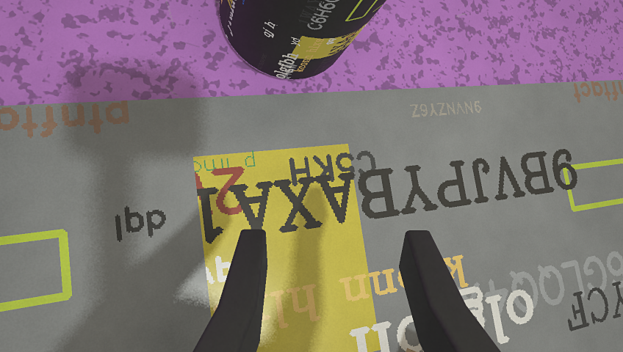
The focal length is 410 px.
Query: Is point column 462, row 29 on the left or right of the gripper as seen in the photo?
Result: right
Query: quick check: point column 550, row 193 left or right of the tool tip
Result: right
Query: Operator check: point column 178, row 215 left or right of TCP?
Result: left
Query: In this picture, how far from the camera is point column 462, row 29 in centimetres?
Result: ~24.1 cm
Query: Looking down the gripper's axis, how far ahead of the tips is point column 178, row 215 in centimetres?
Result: ~5.2 cm
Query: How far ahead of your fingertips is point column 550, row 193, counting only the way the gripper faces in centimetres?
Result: ~10.6 cm
